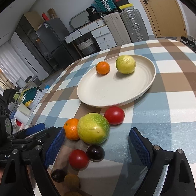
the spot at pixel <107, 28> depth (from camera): 148.2 centimeters.
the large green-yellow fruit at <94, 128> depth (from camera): 11.7 centimeters.
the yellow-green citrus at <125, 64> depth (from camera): 19.9 centimeters.
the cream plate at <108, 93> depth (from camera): 21.1 centimeters.
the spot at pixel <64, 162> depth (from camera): 13.6 centimeters.
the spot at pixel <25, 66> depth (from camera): 267.4 centimeters.
